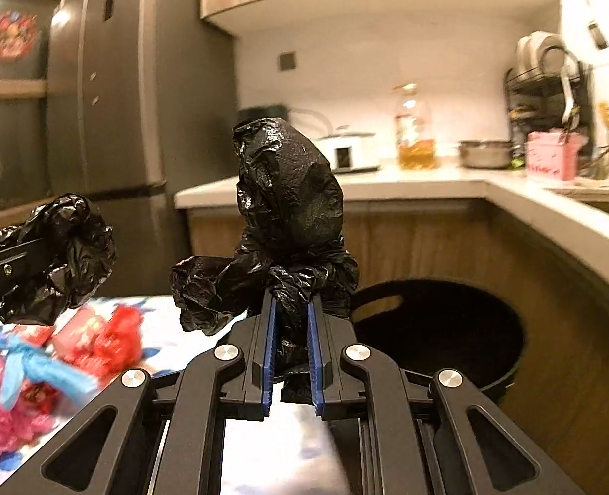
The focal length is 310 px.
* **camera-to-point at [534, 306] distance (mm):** 454
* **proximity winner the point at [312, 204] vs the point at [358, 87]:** point at [312, 204]
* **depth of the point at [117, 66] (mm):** 734
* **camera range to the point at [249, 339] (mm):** 93
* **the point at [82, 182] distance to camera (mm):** 932
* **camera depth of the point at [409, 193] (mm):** 774
